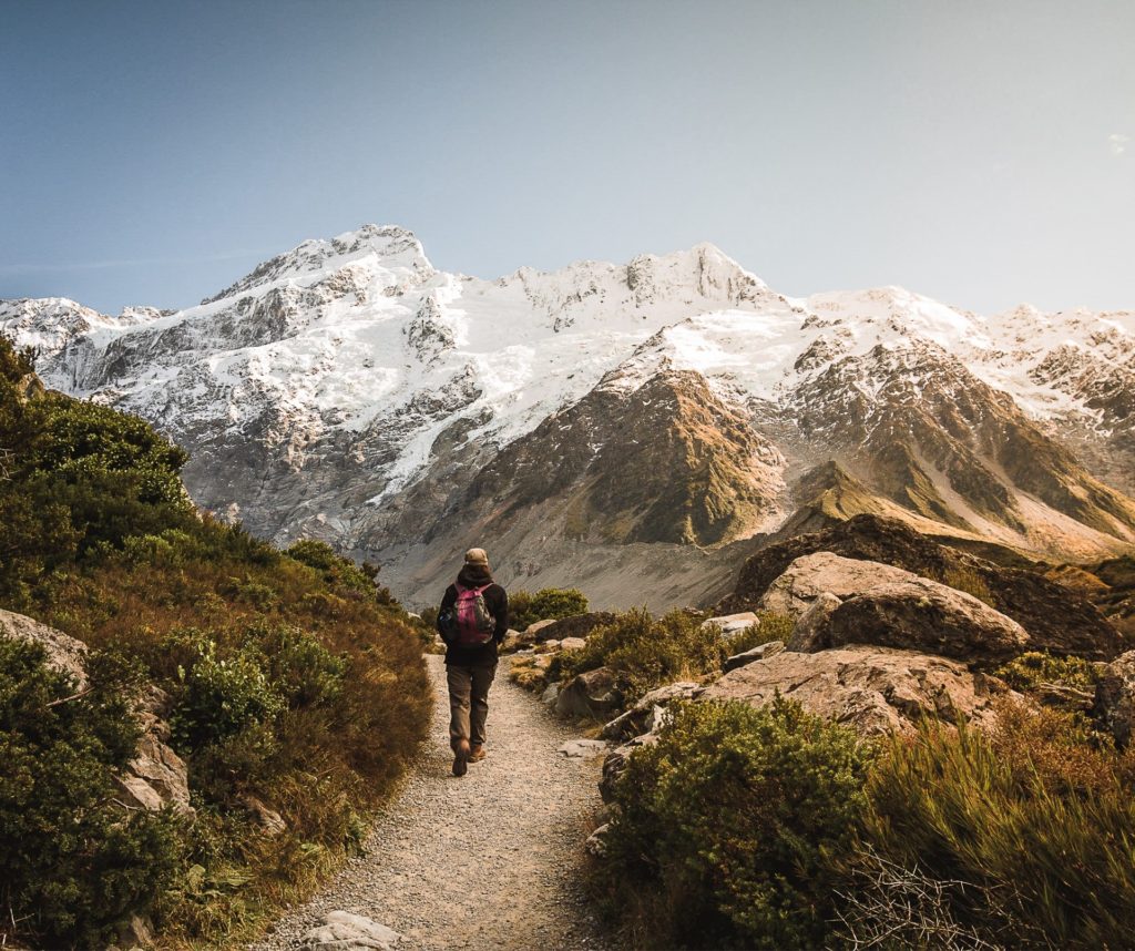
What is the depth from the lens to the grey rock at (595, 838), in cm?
636.3
